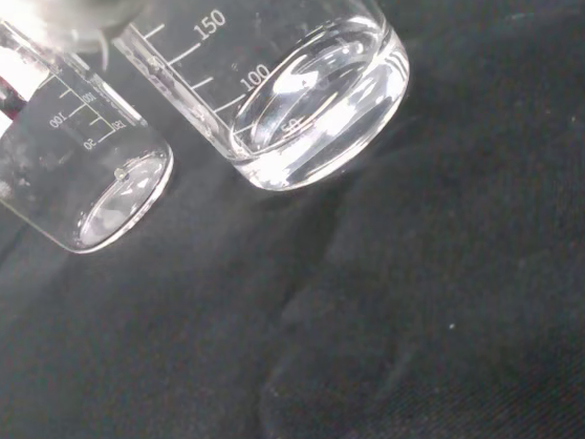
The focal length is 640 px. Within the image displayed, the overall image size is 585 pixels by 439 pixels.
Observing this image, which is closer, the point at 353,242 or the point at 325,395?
the point at 325,395

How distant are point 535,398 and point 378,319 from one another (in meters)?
0.038

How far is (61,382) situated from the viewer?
0.667 ft

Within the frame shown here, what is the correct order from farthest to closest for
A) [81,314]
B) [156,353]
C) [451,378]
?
[81,314], [156,353], [451,378]

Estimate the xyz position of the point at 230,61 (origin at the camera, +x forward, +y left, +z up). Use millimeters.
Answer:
(166, 16, 41)

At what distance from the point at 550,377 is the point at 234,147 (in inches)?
4.42

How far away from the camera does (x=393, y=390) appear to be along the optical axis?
11.9cm

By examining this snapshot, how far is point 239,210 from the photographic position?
0.205 meters

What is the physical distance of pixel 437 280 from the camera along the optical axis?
0.130m

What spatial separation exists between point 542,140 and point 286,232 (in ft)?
0.231

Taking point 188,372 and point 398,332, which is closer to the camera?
point 398,332

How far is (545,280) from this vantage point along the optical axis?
0.375ft

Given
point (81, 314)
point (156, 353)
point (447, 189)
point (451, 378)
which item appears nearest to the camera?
point (451, 378)

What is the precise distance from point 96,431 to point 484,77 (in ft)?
0.456

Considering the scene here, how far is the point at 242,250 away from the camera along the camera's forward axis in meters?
0.186

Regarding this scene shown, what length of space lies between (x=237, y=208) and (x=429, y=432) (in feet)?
0.369

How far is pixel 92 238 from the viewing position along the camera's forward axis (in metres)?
0.258

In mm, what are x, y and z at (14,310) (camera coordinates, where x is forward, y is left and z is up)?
(273, 119, -39)

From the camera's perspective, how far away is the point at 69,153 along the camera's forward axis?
0.249m

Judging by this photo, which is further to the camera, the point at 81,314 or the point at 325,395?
the point at 81,314

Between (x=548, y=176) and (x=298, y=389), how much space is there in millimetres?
67

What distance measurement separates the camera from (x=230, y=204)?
0.212m

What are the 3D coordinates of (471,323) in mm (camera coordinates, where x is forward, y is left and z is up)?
(118, -33, -19)
